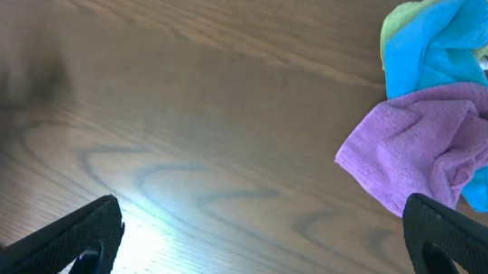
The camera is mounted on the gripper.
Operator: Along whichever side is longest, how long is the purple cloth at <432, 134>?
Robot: approximately 19.1 centimetres
